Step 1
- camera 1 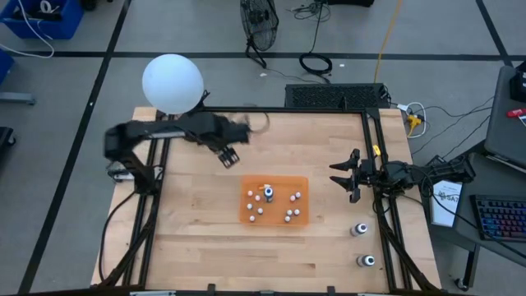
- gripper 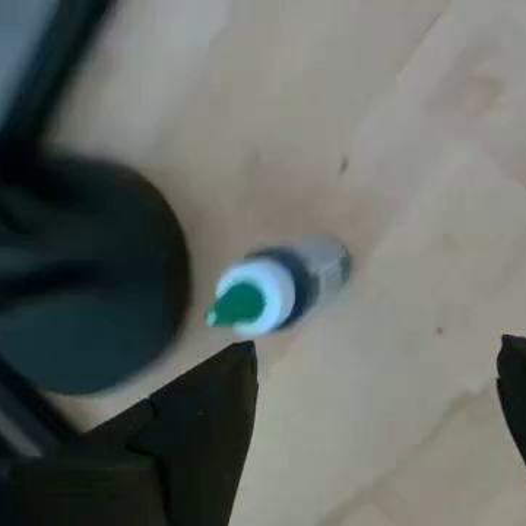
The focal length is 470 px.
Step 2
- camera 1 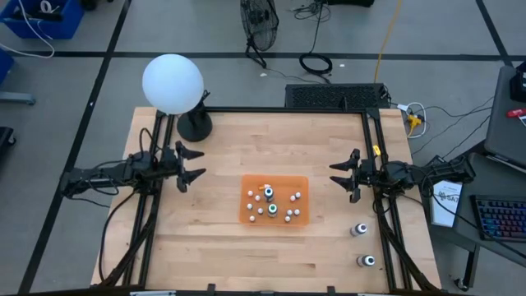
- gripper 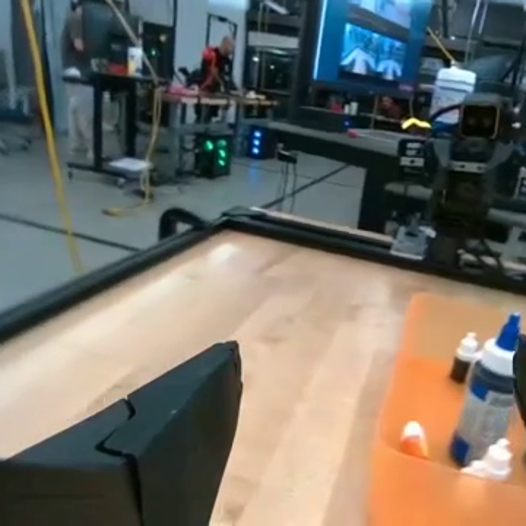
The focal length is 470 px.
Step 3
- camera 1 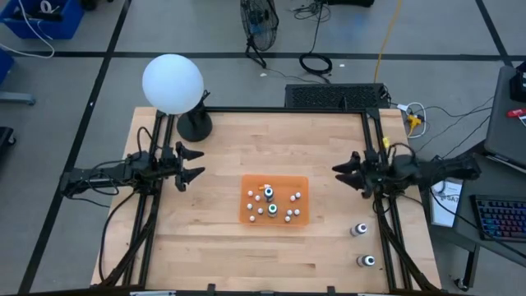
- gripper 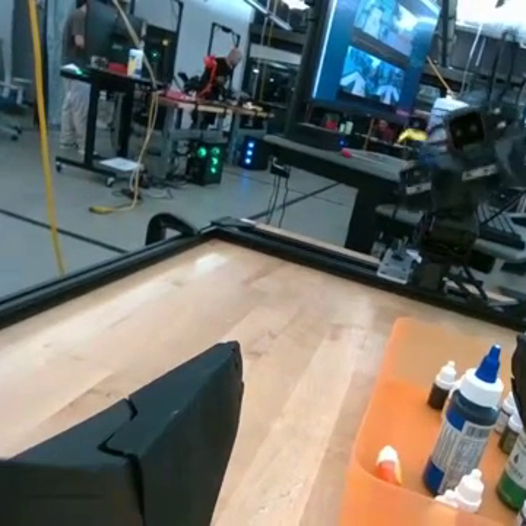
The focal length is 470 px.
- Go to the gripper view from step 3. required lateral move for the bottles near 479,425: right
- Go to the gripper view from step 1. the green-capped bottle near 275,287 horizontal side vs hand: left
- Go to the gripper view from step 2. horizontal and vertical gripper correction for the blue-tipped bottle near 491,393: right: 10.0 cm, then down: 13.5 cm
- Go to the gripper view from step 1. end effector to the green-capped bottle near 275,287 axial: 6.0 cm
